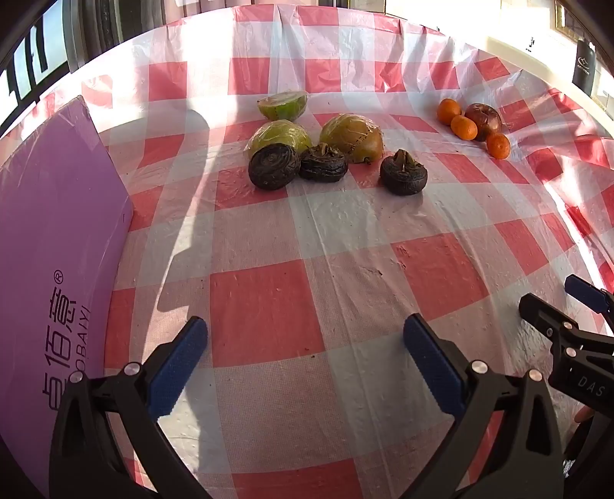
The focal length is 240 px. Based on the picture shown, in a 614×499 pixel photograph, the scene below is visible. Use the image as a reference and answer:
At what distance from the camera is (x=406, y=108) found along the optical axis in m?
0.301

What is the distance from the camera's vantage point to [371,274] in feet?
0.438

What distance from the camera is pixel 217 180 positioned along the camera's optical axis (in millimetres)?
189

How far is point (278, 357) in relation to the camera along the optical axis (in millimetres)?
106

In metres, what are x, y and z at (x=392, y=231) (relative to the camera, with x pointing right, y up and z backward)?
(0.059, 0.015, -0.153)

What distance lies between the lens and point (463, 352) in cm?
10.2

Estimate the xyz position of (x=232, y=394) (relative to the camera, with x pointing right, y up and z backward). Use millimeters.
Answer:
(-35, -67, -94)

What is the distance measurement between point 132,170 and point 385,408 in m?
0.327

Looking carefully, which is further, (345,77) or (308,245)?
(345,77)

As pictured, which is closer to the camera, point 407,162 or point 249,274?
point 249,274

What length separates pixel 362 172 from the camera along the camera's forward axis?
7.60 inches

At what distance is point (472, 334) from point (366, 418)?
0.253 ft

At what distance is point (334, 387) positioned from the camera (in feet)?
0.319

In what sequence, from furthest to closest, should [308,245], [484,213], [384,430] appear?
1. [484,213]
2. [308,245]
3. [384,430]

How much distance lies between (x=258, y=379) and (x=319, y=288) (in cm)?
5.8

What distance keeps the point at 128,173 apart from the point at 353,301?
0.284 metres

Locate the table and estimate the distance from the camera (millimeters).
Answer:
(268, 307), 122 millimeters

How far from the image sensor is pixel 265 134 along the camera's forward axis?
18.9cm
